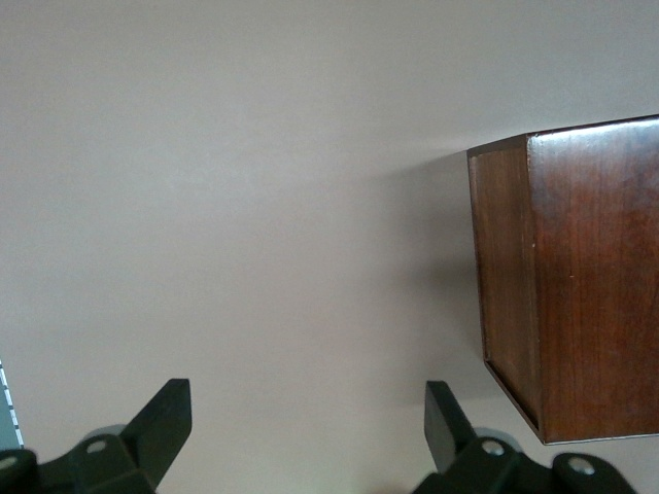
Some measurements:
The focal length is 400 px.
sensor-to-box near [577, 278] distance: 16 in
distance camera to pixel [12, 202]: 25 in
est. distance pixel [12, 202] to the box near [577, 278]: 32 in
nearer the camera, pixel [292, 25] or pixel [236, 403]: Pixel [292, 25]
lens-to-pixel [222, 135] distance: 24 in
